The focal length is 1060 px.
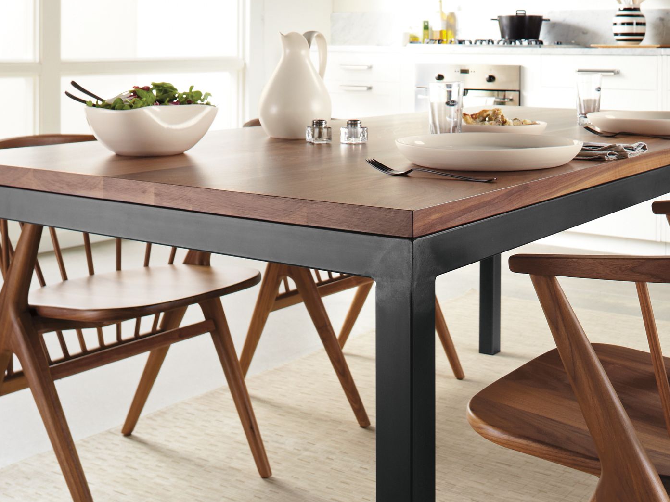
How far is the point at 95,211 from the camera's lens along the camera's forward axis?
5.22ft

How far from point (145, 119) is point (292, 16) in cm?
488

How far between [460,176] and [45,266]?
11.8ft

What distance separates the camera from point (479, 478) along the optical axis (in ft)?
7.97

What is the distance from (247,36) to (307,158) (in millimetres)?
4549

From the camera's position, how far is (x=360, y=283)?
3.16m

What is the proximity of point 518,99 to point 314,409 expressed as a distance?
299cm

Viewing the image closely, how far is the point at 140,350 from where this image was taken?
2217mm

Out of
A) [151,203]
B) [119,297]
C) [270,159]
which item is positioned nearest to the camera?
[151,203]

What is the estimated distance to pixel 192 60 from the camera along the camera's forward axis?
19.7 ft

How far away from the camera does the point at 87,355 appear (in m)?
2.15

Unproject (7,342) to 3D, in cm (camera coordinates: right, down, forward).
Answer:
(-65, 18, 217)

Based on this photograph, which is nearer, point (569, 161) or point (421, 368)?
point (421, 368)

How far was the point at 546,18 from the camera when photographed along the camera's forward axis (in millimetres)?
5912

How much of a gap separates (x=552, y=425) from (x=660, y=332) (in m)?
2.42

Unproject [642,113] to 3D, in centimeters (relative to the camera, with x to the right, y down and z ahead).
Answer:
(70, -32, 237)

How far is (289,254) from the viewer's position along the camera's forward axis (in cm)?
135

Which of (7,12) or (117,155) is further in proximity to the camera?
(7,12)

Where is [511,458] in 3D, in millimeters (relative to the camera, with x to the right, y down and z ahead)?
(432, 506, 2547)

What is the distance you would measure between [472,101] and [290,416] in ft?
10.1

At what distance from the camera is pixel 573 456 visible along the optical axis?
4.48ft

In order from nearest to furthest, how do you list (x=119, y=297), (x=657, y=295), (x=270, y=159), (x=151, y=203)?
1. (x=151, y=203)
2. (x=270, y=159)
3. (x=119, y=297)
4. (x=657, y=295)

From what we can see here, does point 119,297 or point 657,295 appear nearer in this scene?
point 119,297
